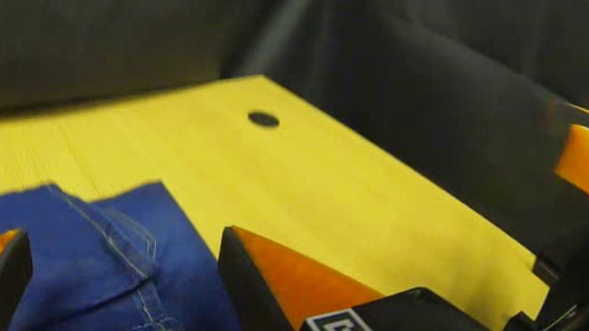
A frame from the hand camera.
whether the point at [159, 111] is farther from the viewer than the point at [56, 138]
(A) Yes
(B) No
(A)
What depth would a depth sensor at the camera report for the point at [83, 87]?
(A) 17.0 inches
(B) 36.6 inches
(A)
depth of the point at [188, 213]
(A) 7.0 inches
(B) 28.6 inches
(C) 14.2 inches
(C)
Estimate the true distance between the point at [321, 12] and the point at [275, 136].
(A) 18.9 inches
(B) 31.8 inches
(A)
